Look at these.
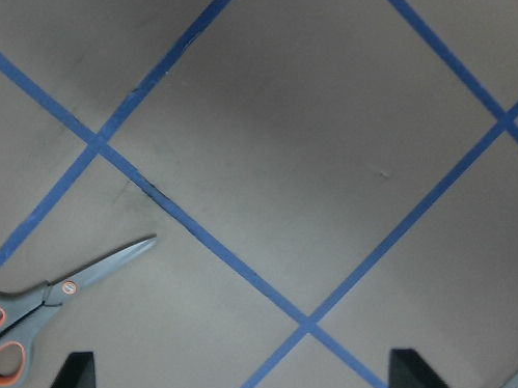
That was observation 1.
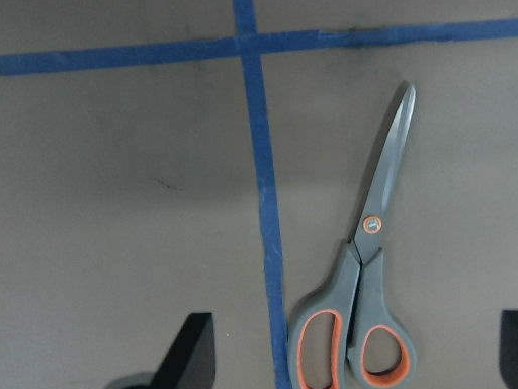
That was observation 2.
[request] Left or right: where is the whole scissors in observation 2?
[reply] right
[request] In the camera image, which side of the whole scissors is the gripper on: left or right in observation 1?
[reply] right
